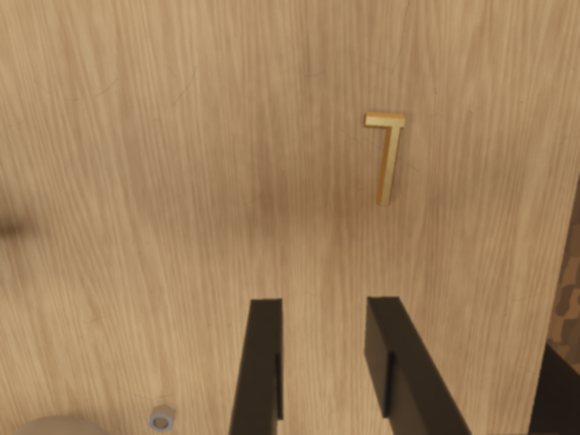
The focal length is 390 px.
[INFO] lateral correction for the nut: left
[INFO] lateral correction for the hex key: right
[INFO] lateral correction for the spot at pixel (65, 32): left
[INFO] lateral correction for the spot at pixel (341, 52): right
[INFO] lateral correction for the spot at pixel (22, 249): left
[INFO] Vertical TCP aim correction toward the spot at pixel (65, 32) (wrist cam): up
